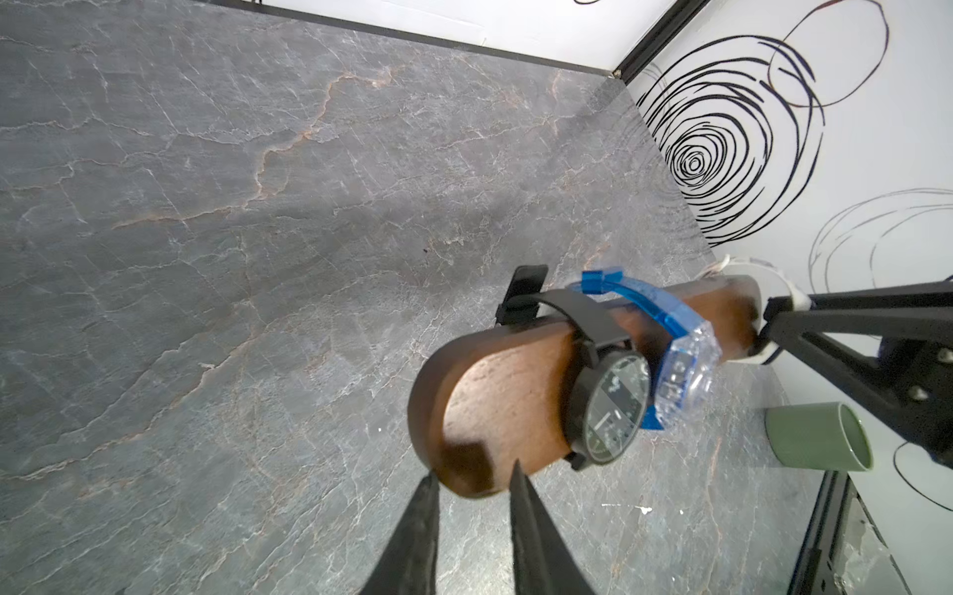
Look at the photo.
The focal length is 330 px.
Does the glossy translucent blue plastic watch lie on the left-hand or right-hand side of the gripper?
right

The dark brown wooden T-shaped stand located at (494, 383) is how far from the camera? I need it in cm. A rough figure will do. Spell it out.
ten centimetres

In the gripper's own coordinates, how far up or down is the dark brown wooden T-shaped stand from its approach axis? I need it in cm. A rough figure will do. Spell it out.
up two centimetres

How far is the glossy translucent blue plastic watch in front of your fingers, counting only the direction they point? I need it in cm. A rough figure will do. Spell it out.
four centimetres

